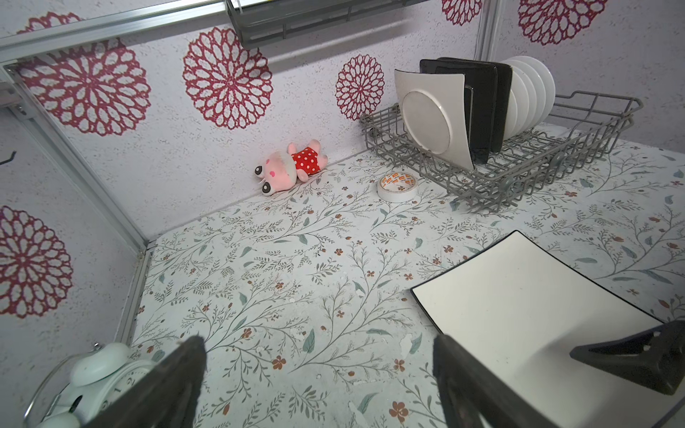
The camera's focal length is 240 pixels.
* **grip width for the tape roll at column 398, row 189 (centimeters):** 9
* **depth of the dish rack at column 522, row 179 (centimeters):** 48
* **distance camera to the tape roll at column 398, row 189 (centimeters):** 56
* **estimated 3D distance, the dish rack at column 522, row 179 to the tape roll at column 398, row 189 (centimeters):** 24
